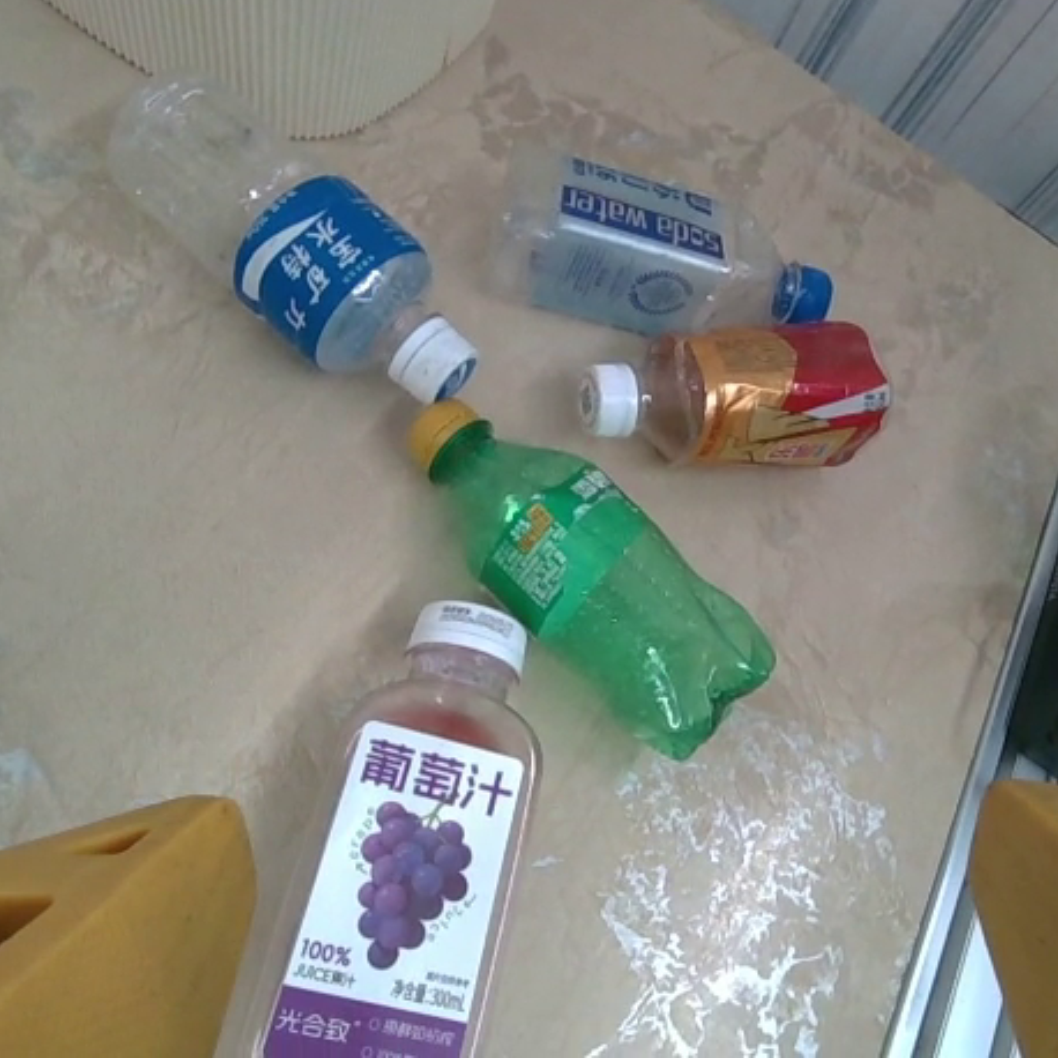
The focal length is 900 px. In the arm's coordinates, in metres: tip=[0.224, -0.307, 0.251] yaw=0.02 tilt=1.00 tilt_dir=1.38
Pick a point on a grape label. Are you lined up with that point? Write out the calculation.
Grape label: pixel (403, 902)
Going straight down, the gripper lands at: (394, 938)
Gap right in the image ≈ 0.002 m
Gap up in the image ≈ 0.009 m
Image right, in the arm's axes = (cos(yaw), sin(yaw)) = (cos(0.02), sin(0.02)) = (1.000, 0.020)
Image up, in the arm's axes = (-sin(yaw), cos(yaw)) = (-0.020, 1.000)
Move = gap right * image right + gap up * image up = 0.002 * (1.000, 0.020) + 0.009 * (-0.020, 1.000) = (0.002, 0.009) m
New position = tip + move = (0.224, -0.307) + (0.002, 0.009) = (0.226, -0.298) m
Distance to move = sqrt(0.002^2 + 0.009^2) = 0.009 m
Lined up (within 0.02 m)? 0.009 < 0.02, so yes
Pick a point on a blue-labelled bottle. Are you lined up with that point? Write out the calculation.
Blue-labelled bottle: pixel (289, 232)
Going straight down, the gripper lands at: (394, 938)
Gap right in the image ≈ -0.066 m
Gap up in the image ≈ 0.229 m
Image right, in the arm's axes = (cos(yaw), sin(yaw)) = (cos(0.02), sin(0.02)) = (1.000, 0.020)
Image up, in the arm's axes = (-sin(yaw), cos(yaw)) = (-0.020, 1.000)
Move = gap right * image right + gap up * image up = -0.066 * (1.000, 0.020) + 0.229 * (-0.020, 1.000) = (-0.071, 0.228) m
New position = tip + move = (0.224, -0.307) + (-0.071, 0.228) = (0.153, -0.079) m
Distance to move = sqrt((-0.071)^2 + 0.228^2) = 0.239 m
Lined up (within 0.02 m)? 0.239 >= 0.02, so no
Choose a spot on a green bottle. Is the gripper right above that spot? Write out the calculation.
Green bottle: pixel (562, 548)
Going straight down, the gripper lands at: (394, 938)
Gap right in the image ≈ 0.042 m
Gap up in the image ≈ 0.121 m
Image right, in the arm's axes = (cos(yaw), sin(yaw)) = (cos(0.02), sin(0.02)) = (1.000, 0.020)
Image up, in the arm's axes = (-sin(yaw), cos(yaw)) = (-0.020, 1.000)
Move = gap right * image right + gap up * image up = 0.042 * (1.000, 0.020) + 0.121 * (-0.020, 1.000) = (0.040, 0.122) m
New position = tip + move = (0.224, -0.307) + (0.040, 0.122) = (0.264, -0.185) m
Distance to move = sqrt(0.040^2 + 0.122^2) = 0.128 m
Lined up (within 0.02 m)? 0.128 >= 0.02, so no
